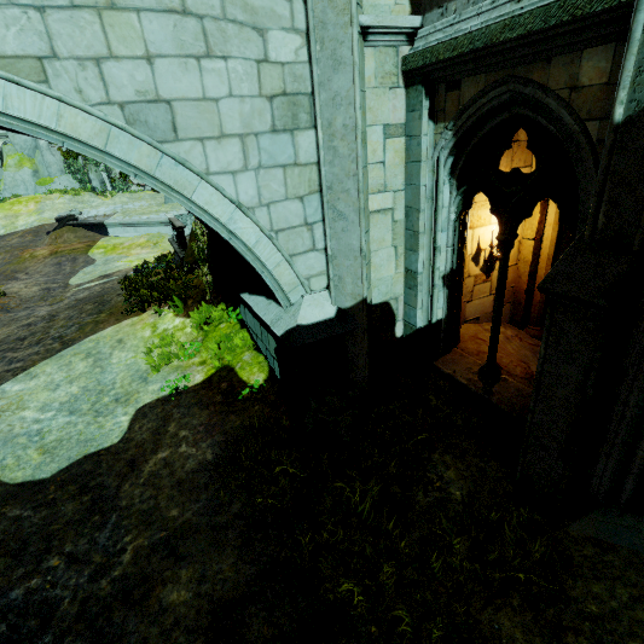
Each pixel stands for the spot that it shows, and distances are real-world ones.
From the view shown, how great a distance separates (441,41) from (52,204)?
33.4 metres

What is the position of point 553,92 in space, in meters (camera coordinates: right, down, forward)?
(2.33, -2.31, 3.99)

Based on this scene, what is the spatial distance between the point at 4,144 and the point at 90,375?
3553 centimetres

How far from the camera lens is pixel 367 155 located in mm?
5735

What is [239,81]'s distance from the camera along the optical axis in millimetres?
4919

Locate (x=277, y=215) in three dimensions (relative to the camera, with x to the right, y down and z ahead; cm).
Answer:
(-65, -155, 571)

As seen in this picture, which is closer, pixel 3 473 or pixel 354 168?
pixel 354 168

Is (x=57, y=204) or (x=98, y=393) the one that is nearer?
(x=98, y=393)

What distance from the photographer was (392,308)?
274 inches

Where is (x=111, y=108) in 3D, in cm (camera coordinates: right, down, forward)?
(-238, -242, 444)

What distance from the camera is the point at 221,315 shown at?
29.8ft

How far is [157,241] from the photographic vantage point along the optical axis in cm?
2012

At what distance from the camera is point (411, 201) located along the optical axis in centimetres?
615

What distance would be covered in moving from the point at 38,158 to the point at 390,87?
37926mm

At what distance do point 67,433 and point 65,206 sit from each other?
2896cm

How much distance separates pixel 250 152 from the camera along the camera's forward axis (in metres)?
5.25

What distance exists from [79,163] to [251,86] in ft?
118

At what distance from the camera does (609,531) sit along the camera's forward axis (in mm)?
4373

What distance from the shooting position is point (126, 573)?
4.81 m

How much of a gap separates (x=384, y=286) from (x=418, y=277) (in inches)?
23.2

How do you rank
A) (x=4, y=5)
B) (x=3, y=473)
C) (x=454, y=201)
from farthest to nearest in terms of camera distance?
1. (x=3, y=473)
2. (x=454, y=201)
3. (x=4, y=5)

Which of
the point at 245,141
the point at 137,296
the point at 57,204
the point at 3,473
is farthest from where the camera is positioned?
the point at 57,204

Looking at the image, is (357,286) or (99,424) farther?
(99,424)
